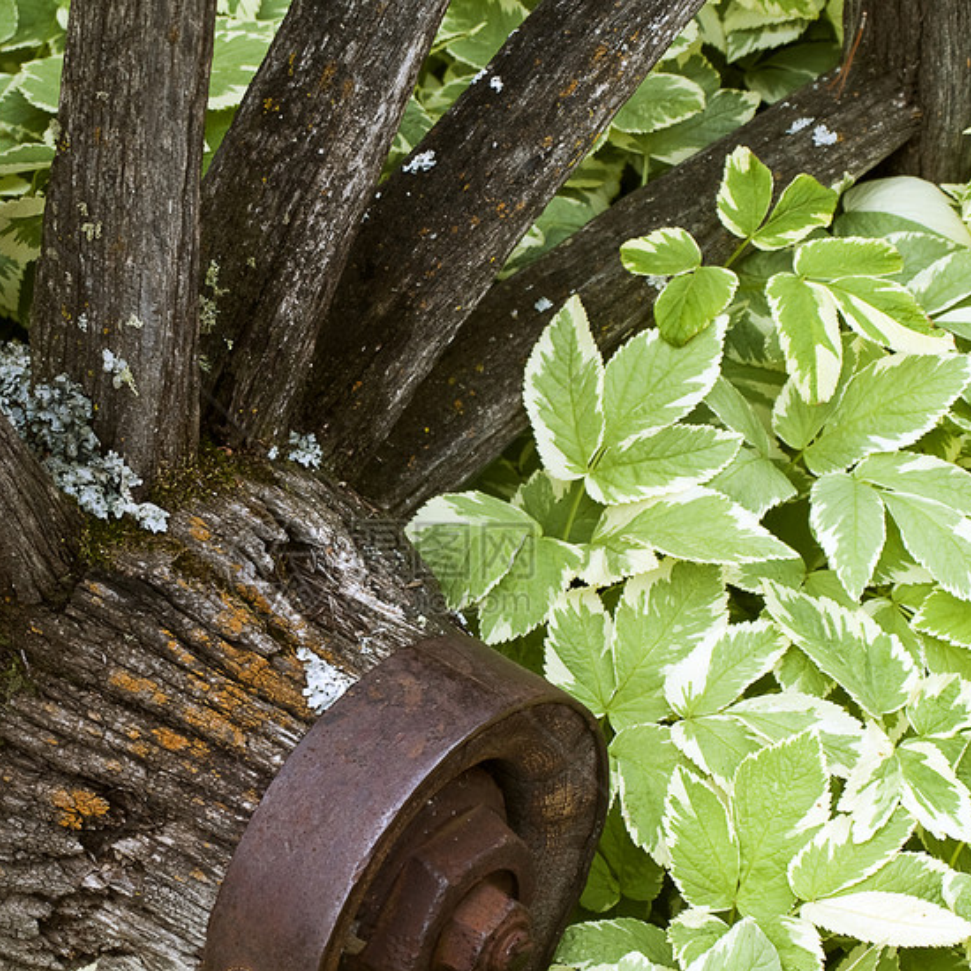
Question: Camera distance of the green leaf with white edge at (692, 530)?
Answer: 623 mm

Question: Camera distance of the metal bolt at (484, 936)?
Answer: 556 mm

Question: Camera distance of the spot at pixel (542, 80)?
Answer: 627 mm

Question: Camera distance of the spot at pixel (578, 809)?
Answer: 596 mm

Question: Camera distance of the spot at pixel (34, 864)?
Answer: 562 mm

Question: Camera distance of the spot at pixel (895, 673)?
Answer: 625 mm

